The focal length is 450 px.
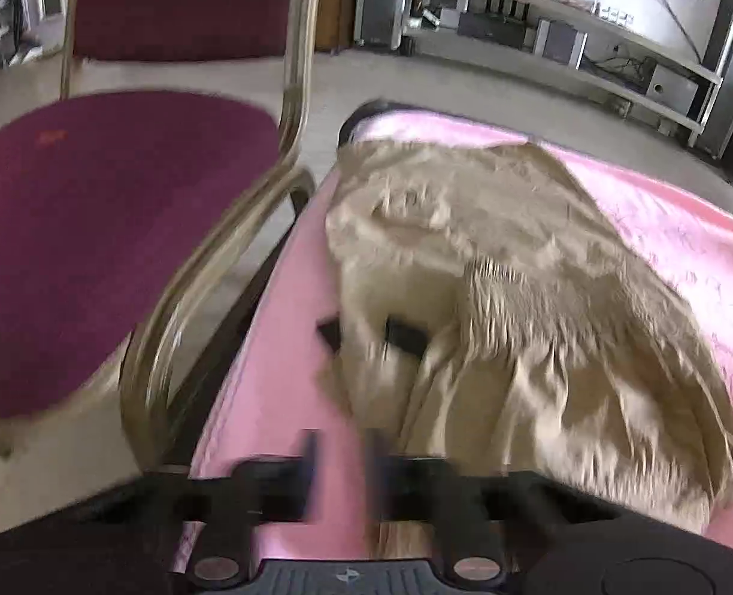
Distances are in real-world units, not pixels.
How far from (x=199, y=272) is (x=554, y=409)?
0.732ft

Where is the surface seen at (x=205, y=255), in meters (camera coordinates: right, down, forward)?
(-0.104, -0.028, 0.277)

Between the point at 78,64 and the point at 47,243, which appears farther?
the point at 78,64

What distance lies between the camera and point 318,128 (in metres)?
1.372

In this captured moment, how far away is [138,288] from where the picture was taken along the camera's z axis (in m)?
0.240

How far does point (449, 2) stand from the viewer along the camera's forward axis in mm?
1841

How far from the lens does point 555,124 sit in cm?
167.1

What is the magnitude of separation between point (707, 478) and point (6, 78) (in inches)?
143.83

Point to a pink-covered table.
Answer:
[705, 246]

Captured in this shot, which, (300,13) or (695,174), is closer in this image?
(300,13)

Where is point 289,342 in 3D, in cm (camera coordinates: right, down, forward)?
(-4.5, 2.6, 26.0)

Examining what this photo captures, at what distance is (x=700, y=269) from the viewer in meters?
0.384

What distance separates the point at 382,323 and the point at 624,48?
7.844ft

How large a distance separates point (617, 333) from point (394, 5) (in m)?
2.150

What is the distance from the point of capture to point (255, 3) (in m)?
0.383

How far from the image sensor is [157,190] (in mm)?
293

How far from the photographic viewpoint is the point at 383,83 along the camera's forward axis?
1735 mm

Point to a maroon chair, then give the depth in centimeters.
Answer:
[58, 233], 25.1 centimeters

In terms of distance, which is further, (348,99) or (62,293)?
(348,99)
